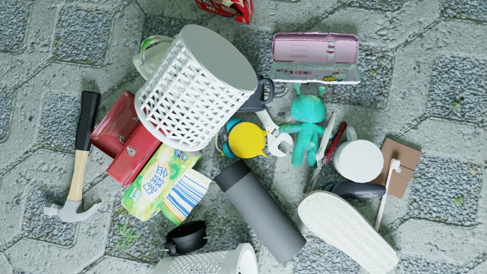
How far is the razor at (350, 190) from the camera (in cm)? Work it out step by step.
Edges: (322, 190), (386, 190)
Actual size parallel to the image plane ≈ 14.5 cm
Apparent size = 386 − 322 = 64 px
Focal length ≈ 350 px
Depth = focal length × actual size / apparent size = 350 × 14.5 / 64 = 79.3 cm
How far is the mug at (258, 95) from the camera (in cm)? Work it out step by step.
Edges: (261, 75), (241, 112)
Actual size parallel to the image plane ≈ 9.7 cm
Apparent size = √((261 − 241)² + (112 − 75)²) = 42 px
Depth = focal length × actual size / apparent size = 350 × 9.7 / 42 = 80.8 cm
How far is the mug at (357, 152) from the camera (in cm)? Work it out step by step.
Edges: (338, 145), (378, 175)
Actual size parallel to the image plane ≈ 11.1 cm
Apparent size = √((378 − 338)² + (175 − 145)²) = 50 px
Depth = focal length × actual size / apparent size = 350 × 11.1 / 50 = 77.7 cm
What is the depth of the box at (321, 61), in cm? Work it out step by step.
Edges: (272, 56), (358, 59)
Actual size parallel to the image plane ≈ 20.0 cm
Apparent size = √((358 − 272)² + (59 − 56)²) = 86 px
Depth = focal length × actual size / apparent size = 350 × 20.0 / 86 = 81.4 cm
